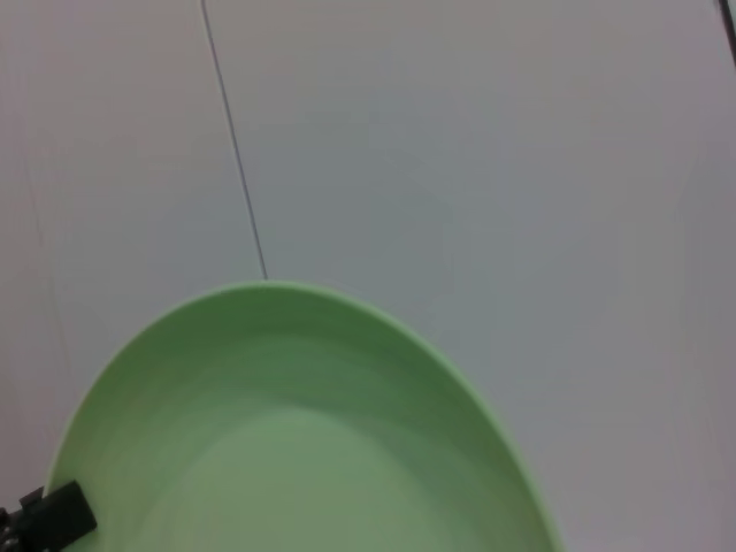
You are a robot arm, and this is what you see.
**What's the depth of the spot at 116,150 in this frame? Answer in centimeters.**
~60.6 centimetres

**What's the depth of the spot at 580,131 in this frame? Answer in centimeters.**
~39.7 centimetres

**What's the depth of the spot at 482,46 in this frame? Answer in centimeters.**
~43.0 centimetres

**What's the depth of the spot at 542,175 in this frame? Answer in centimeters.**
~41.1 centimetres

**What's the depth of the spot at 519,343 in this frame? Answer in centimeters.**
~42.3 centimetres

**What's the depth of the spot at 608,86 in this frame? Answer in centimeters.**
~38.7 centimetres

